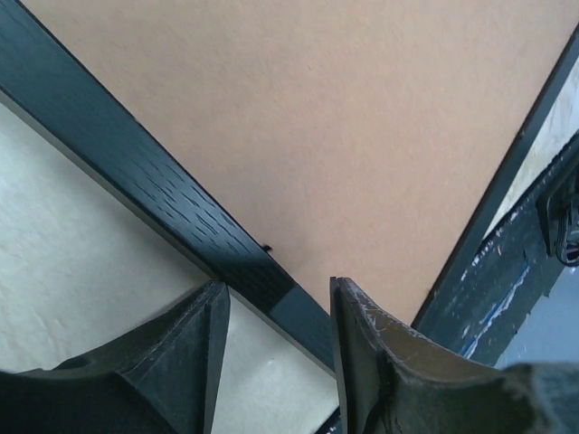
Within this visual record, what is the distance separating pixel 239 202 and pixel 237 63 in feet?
0.183

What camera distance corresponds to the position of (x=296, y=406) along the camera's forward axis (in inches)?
8.07

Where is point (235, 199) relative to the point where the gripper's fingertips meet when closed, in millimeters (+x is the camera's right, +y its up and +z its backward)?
(-19, 34, -15)

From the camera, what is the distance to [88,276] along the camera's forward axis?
0.135 m

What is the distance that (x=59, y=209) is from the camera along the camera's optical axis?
12.7cm

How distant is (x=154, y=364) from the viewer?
0.239 ft

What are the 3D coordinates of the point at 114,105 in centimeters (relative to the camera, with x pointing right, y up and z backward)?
(-5.6, 3.6, -12.6)

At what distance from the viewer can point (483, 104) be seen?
276mm

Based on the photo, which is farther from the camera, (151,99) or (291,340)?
(291,340)

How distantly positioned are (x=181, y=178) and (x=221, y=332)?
56 millimetres

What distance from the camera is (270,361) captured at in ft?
0.625

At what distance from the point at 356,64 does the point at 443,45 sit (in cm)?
8.0

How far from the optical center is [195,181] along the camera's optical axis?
0.148 metres

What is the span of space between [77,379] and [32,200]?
0.094 metres

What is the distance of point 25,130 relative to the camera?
119 mm

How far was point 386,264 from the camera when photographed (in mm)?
232

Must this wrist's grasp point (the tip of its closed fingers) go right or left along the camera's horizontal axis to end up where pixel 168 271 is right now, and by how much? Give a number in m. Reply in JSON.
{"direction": "left", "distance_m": 0.044}

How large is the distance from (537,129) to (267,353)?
0.311 metres

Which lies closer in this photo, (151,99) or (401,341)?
(401,341)

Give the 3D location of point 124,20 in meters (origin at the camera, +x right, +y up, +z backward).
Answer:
(-0.054, 0.065, -0.129)

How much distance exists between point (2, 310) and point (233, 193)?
0.087 metres

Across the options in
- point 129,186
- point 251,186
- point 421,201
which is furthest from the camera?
point 421,201

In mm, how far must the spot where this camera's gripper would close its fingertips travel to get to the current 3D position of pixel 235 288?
22

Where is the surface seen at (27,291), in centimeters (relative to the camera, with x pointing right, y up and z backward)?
(-8.3, -2.4, -12.5)

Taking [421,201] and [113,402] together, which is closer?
[113,402]

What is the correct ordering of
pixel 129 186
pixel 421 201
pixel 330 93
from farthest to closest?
pixel 421 201, pixel 330 93, pixel 129 186

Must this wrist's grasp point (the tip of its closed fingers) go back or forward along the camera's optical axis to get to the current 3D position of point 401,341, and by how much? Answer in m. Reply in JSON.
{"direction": "back", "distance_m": 0.065}
